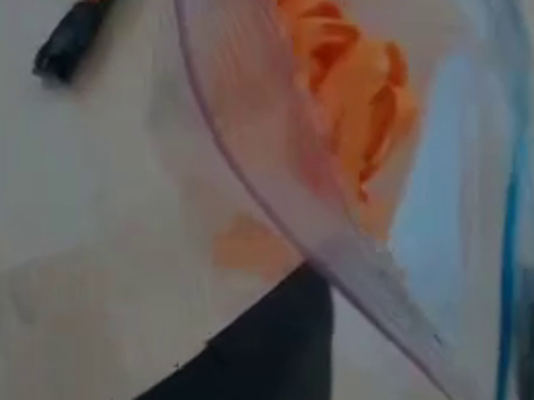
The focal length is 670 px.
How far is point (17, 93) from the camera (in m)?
0.304
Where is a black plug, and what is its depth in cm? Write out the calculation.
Pixel: (66, 46)
Edges: (47, 78), (92, 2)
Apparent span = √((92 − 47)² + (78 − 2)²) = 88 px
True span ≈ 4.2 cm
Distance = focal length × true span ÷ apparent span = 670 × 4.2 ÷ 88 = 32.0 cm
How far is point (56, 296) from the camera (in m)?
0.257
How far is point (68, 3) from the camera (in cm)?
32.9
